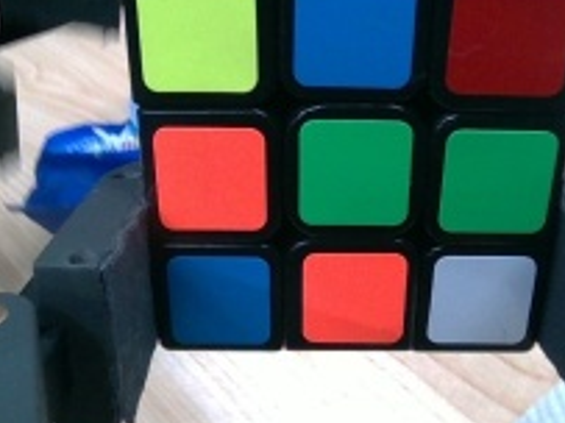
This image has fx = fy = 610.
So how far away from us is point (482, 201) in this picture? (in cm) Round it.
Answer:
Somewhere near 8cm.
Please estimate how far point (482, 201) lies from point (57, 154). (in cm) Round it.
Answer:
~20cm
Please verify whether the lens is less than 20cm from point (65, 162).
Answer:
no
